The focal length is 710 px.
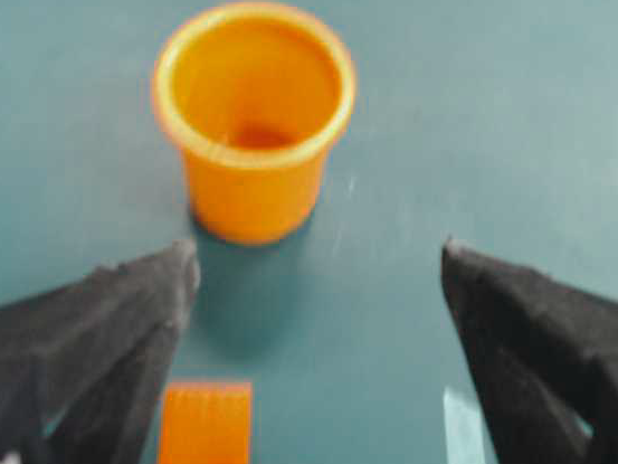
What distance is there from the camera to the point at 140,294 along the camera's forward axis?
0.118 meters

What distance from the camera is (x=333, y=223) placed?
254 millimetres

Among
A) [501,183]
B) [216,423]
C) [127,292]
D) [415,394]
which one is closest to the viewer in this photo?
[127,292]

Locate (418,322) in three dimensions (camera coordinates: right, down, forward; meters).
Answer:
(0.037, 0.030, 0.239)

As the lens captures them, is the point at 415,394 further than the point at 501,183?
No

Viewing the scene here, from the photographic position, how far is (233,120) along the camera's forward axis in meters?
0.243

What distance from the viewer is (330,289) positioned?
9.52 inches

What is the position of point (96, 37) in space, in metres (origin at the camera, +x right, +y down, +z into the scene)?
(-0.086, -0.079, 0.286)

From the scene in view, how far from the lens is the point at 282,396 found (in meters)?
0.224

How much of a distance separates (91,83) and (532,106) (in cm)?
17.5

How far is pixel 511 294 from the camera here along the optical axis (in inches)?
4.46

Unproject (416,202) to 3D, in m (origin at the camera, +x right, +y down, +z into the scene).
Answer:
(0.039, -0.011, 0.262)

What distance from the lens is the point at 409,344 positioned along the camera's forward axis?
23.5cm

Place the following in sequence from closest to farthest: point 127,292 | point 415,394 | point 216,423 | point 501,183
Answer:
point 127,292
point 216,423
point 415,394
point 501,183

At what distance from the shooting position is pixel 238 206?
0.702 feet

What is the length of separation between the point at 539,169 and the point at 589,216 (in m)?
0.026

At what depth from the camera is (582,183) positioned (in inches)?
10.68

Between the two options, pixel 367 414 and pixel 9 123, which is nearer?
pixel 367 414

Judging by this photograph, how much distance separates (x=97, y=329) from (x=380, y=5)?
0.798ft

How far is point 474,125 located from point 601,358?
0.204m

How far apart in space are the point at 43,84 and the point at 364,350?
0.160 meters

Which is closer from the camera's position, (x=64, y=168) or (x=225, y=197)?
(x=225, y=197)

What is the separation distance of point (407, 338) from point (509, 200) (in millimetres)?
70
